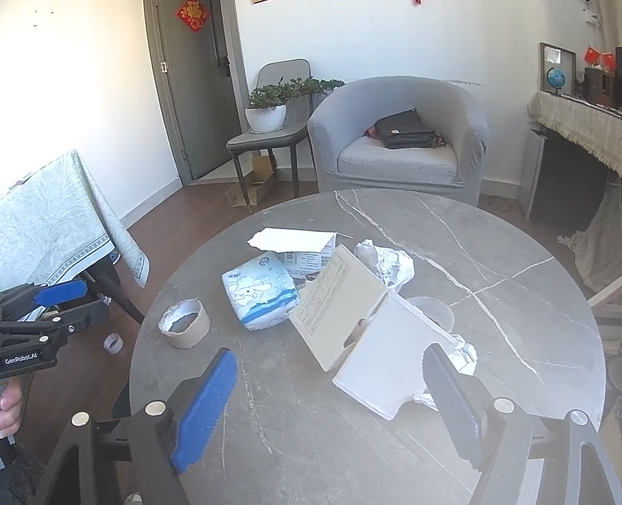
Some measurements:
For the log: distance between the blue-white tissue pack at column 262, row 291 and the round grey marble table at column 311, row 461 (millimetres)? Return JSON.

{"estimate_mm": 147}

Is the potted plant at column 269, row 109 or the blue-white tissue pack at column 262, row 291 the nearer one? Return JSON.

{"estimate": "blue-white tissue pack"}

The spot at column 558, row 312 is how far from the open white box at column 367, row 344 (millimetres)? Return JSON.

{"estimate_mm": 211}

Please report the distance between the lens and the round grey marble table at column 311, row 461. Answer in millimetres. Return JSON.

{"estimate_mm": 149}

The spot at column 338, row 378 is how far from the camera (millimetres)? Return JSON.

{"estimate_mm": 173}

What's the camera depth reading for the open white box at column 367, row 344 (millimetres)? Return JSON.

{"estimate_mm": 164}

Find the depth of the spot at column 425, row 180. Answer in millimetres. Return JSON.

{"estimate_mm": 1013}

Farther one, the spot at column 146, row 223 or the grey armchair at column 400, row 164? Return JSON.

{"estimate": "spot at column 146, row 223"}

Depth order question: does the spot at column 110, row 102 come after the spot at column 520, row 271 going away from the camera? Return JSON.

{"estimate": true}

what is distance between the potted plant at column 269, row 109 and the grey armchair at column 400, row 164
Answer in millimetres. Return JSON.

{"estimate_mm": 743}

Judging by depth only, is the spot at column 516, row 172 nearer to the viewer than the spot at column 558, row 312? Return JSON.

{"estimate": false}

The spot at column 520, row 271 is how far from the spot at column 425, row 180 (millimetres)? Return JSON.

{"estimate_mm": 840}

